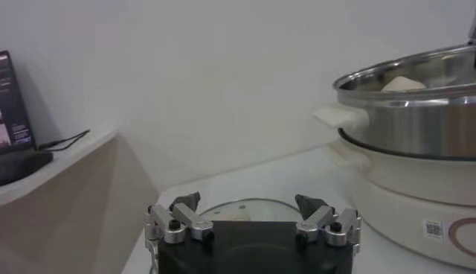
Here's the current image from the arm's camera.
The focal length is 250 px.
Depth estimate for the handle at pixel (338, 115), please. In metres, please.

0.317 metres

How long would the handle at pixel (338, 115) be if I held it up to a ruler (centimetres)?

7.3 centimetres

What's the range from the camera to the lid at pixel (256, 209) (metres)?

0.491 metres

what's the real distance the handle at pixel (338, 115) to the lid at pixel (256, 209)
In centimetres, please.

26.2 centimetres

